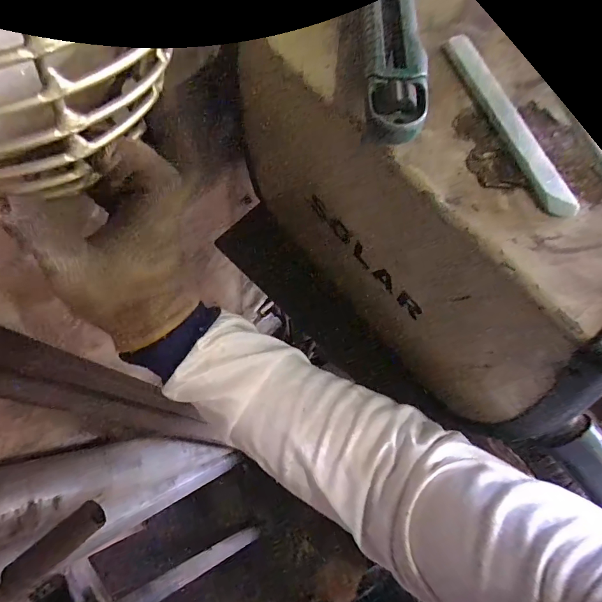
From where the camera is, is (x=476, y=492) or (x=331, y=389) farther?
(x=331, y=389)

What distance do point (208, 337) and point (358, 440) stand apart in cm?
12.9

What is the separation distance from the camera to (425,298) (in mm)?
269

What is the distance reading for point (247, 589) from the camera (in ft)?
3.549

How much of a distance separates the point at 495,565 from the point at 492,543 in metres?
0.010

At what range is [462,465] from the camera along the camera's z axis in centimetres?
25.4

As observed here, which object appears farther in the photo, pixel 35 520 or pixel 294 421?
pixel 35 520

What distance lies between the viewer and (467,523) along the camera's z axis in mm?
224

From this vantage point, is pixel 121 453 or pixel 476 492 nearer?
pixel 476 492

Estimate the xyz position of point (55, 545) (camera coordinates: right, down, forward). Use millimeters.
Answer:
(-258, 256, 408)

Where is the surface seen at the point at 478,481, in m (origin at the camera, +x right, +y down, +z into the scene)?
(0.110, 0.112, 0.241)

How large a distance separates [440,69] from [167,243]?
0.196m

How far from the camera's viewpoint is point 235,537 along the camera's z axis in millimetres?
921

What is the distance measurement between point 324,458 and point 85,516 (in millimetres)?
315

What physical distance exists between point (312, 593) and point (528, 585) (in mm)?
1097

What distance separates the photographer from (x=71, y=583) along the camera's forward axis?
25.71 inches

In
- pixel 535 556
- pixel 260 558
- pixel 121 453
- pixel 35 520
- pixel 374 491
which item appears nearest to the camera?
pixel 535 556

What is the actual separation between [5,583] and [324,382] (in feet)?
1.315

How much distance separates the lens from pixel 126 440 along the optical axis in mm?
631

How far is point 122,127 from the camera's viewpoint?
210 millimetres

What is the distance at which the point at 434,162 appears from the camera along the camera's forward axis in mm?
201

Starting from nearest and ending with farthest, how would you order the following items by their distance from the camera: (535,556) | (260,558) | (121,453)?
(535,556) < (121,453) < (260,558)

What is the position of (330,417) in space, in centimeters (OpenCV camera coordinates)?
(2.1, 8.4, 27.9)
